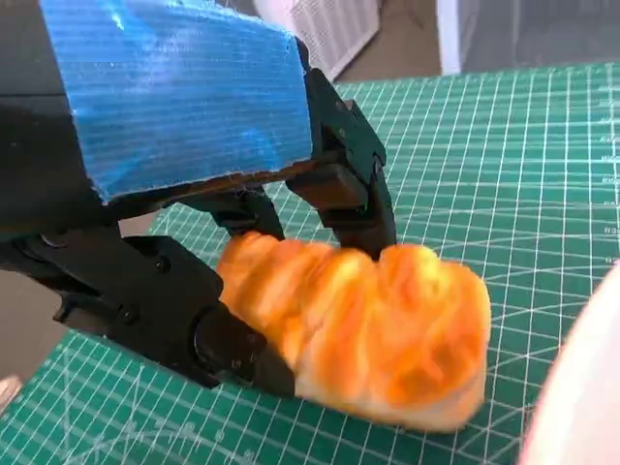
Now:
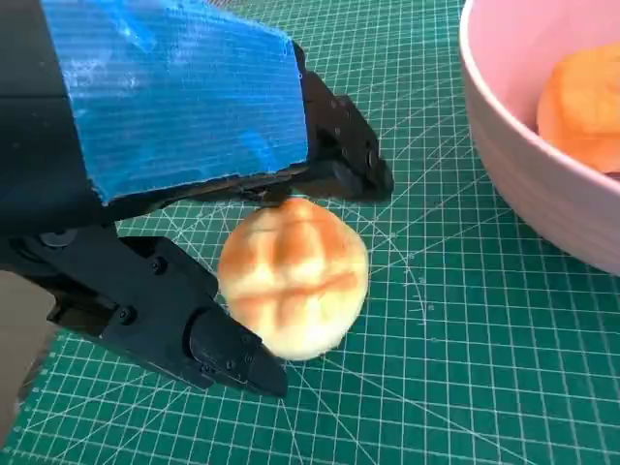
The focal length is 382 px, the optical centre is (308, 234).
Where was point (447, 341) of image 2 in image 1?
out of view
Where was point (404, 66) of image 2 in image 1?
[457, 226]
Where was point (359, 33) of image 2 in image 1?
[403, 154]
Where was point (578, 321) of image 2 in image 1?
out of view
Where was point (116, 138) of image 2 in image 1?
moved
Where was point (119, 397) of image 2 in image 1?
out of view
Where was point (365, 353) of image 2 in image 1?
out of view
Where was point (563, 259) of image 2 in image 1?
out of view
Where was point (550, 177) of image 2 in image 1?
out of view
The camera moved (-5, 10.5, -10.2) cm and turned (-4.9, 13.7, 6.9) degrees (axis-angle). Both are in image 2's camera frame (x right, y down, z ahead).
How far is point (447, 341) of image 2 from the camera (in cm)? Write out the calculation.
Same point in image 1: out of view, so can't triangulate
Depth ≈ 18.1 cm
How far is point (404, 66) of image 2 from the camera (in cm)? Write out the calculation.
Same point in image 1: (457, 226)
Lens distortion: small
Without the rotation = (457, 226) rotated by (4.9, -13.7, -6.9) degrees = (356, 183)
Disparity in y = 183 - 66 = 117 px
Pixels from centre = 183 - 234 = -51 px
Depth = (focal length × move down - pixels from centre × move ahead) / disparity = (382 × 10.5 - (-51) × (-10.2)) / 117 = (4011 - 520.2) / 117 = 3490.8 / 117 = 29.8 cm
